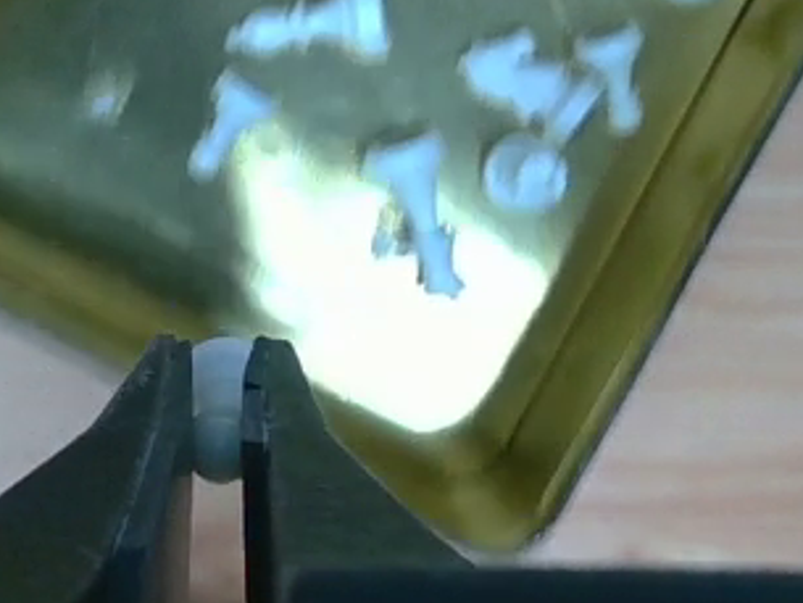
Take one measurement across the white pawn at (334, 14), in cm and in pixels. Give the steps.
Real size ≈ 3.1 cm
Edge pixels: (251, 14), (383, 14)
Apparent size = 383 - 251 = 132 px
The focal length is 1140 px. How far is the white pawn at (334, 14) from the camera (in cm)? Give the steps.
Depth = focal length × real size / apparent size = 1140 × 3.1 / 132 = 26.8 cm
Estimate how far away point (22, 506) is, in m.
0.088
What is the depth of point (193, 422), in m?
0.112
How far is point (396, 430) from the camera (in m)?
0.280
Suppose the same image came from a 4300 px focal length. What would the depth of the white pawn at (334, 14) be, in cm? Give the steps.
Depth = focal length × real size / apparent size = 4300 × 3.1 / 132 = 101.0 cm
